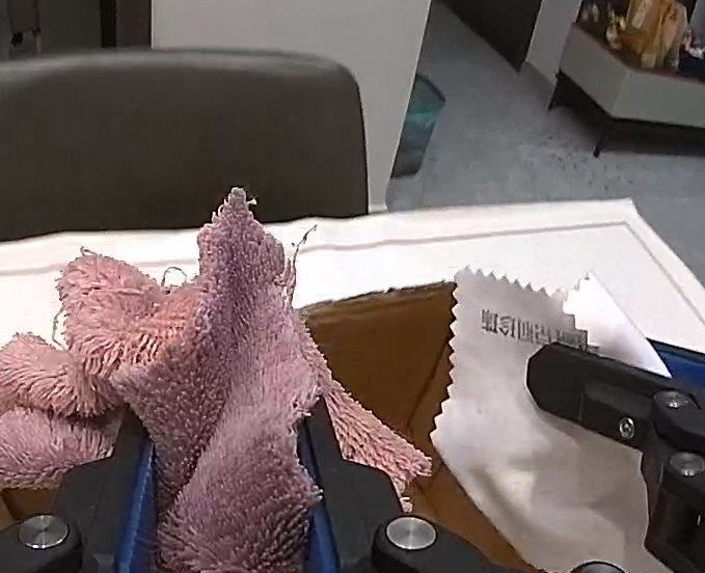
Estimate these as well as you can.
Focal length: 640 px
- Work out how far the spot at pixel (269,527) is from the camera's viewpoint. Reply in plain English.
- It's 9 cm away.
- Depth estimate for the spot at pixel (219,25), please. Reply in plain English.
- Depth: 118 cm.
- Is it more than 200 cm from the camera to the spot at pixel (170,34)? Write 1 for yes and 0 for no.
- 0
